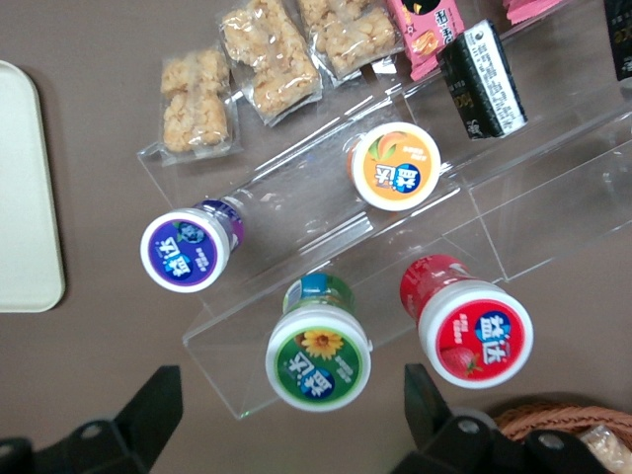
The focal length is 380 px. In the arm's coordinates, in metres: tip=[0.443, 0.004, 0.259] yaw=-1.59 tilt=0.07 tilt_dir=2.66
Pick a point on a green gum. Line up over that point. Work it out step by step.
Green gum: pixel (318, 356)
Going straight down, the gripper lands at: (303, 330)
Gap right in the picture ~ 0.007 m
Gap up in the picture ~ -0.014 m
Picture right, in the arm's axes = (cos(yaw), sin(yaw)) = (cos(-1.59), sin(-1.59)) = (-0.019, -1.000)
Picture up, in the arm's axes = (-sin(yaw), cos(yaw)) = (1.000, -0.019)
Move = gap right * picture right + gap up * picture up = 0.007 * (-0.019, -1.000) + (-0.014) * (1.000, -0.019) = (-0.014, -0.007) m
Goal = tip + move = (0.443, 0.004) + (-0.014, -0.007) = (0.429, -0.003) m
Length of the move = sqrt((-0.014)**2 + (-0.007)**2) = 0.016 m
Already lined up (within 0.02 m)? 0.016 < 0.02, so yes
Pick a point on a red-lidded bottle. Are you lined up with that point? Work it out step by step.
Red-lidded bottle: pixel (474, 333)
Going straight down, the gripper lands at: (303, 330)
Gap right in the picture ~ 0.086 m
Gap up in the picture ~ -0.003 m
Picture right, in the arm's axes = (cos(yaw), sin(yaw)) = (cos(-1.59), sin(-1.59)) = (-0.019, -1.000)
Picture up, in the arm's axes = (-sin(yaw), cos(yaw)) = (1.000, -0.019)
Move = gap right * picture right + gap up * picture up = 0.086 * (-0.019, -1.000) + (-0.003) * (1.000, -0.019) = (-0.005, -0.086) m
Goal = tip + move = (0.443, 0.004) + (-0.005, -0.086) = (0.438, -0.082) m
Length of the move = sqrt((-0.005)**2 + (-0.086)**2) = 0.086 m
Lined up (within 0.02 m)? 0.086 >= 0.02, so no
